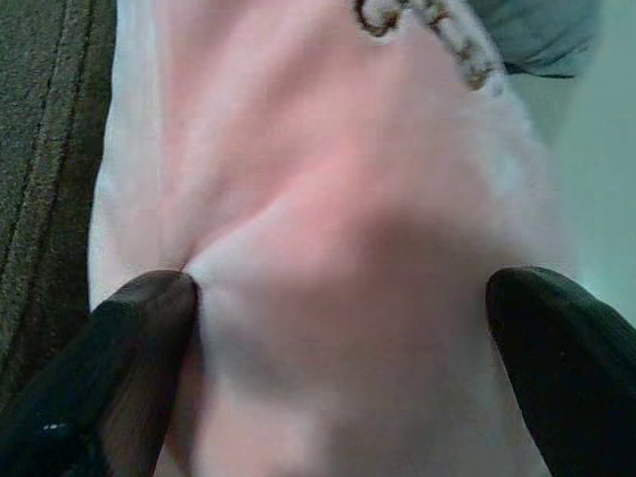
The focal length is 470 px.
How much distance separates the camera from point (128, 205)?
9.9cm

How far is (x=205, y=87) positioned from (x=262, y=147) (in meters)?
0.017

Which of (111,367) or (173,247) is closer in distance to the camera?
(111,367)

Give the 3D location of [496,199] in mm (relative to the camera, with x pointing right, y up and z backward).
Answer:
(40, 9, -105)

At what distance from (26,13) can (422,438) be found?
5.63 inches

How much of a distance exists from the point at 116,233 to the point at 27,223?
35 mm

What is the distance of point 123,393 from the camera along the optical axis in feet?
0.208

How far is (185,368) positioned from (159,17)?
7.1 centimetres

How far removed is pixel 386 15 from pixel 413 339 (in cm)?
6.6

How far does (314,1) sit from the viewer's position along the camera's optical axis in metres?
0.092

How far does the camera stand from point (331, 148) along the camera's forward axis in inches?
3.68

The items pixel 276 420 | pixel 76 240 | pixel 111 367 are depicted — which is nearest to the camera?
pixel 111 367

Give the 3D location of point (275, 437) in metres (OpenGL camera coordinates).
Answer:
(-0.008, -0.038, -0.088)

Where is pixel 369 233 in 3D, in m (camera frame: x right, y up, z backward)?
(0.010, 0.001, -0.093)

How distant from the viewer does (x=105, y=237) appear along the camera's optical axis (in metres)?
0.103

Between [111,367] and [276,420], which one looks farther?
[276,420]

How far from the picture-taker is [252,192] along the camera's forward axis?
0.313 ft

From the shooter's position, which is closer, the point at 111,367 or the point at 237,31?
the point at 111,367

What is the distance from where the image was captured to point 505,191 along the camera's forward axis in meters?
0.107

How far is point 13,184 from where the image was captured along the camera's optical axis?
11.6 cm

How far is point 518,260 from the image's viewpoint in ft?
0.348

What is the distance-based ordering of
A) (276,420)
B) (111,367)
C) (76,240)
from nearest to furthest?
(111,367), (276,420), (76,240)
